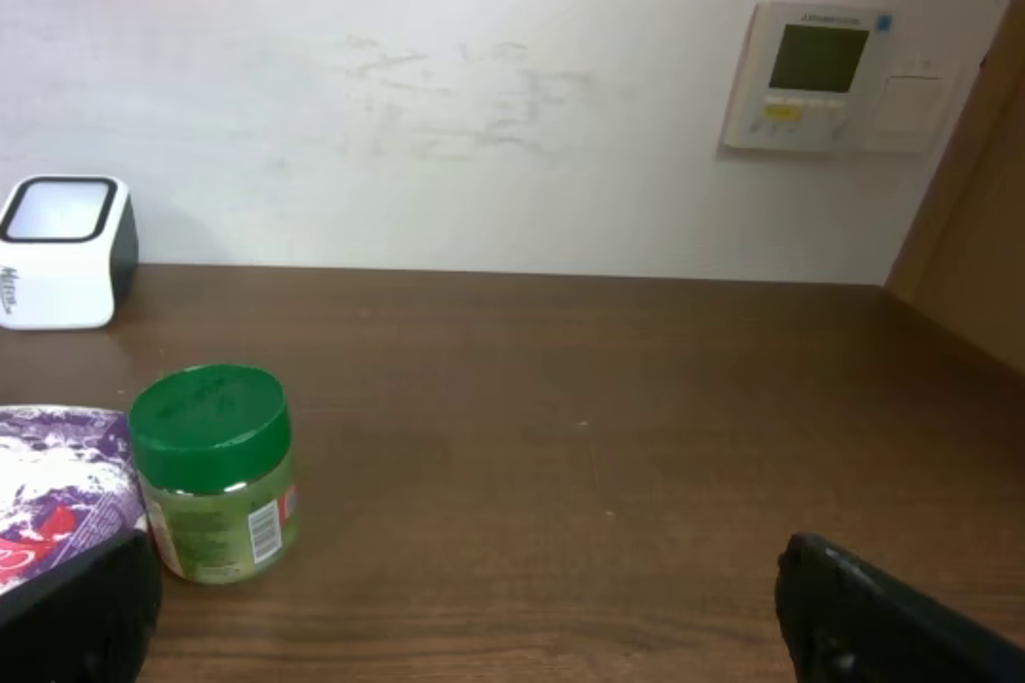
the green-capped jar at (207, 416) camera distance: 26.4 centimetres
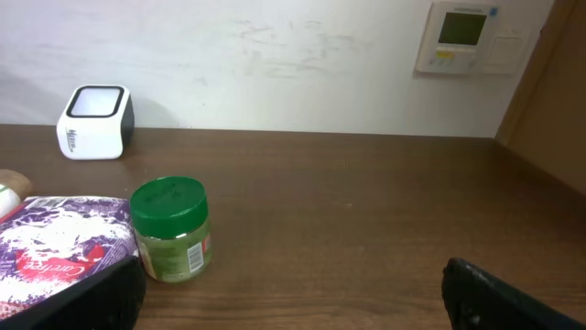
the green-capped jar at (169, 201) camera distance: 26.6 centimetres
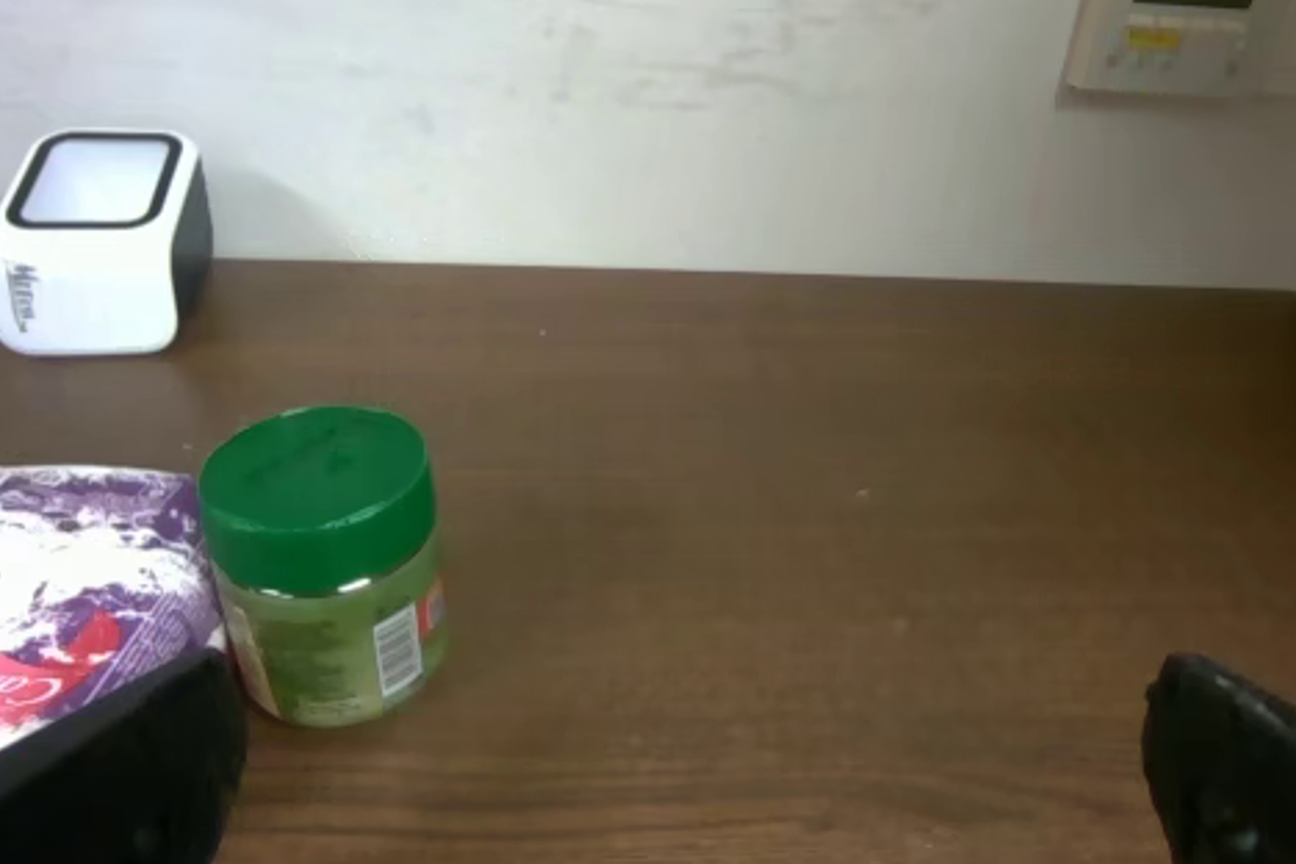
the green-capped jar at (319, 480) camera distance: 26.5 centimetres
